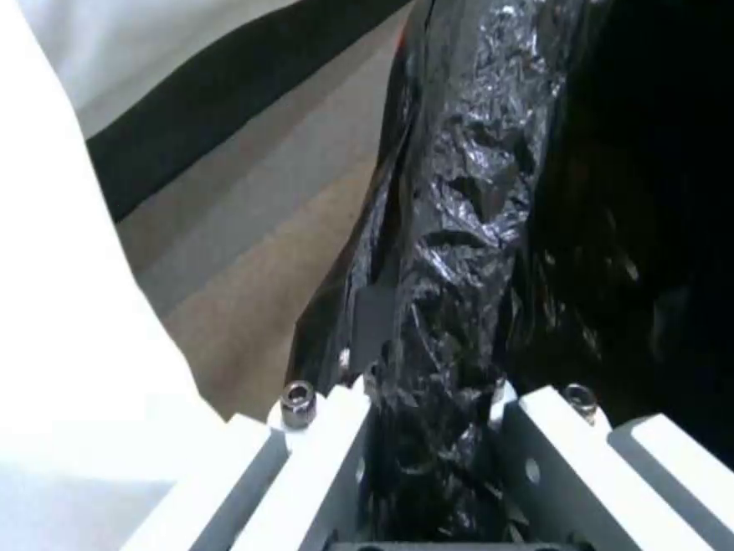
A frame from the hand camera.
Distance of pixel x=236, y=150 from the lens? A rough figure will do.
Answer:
About 43 centimetres from the camera.
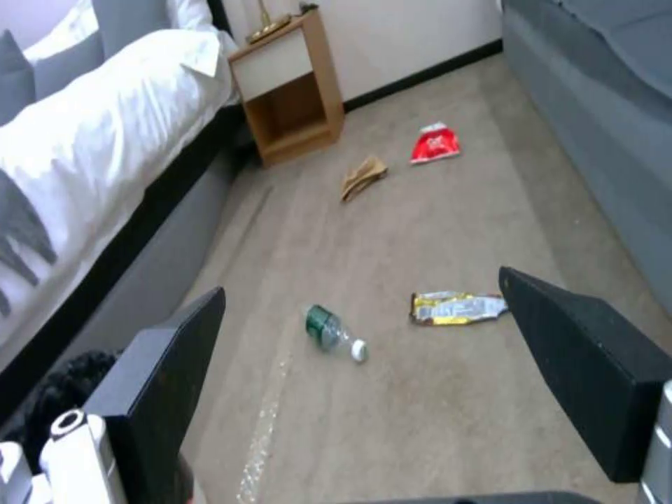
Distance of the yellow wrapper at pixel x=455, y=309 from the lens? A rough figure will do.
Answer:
About 72 centimetres from the camera.
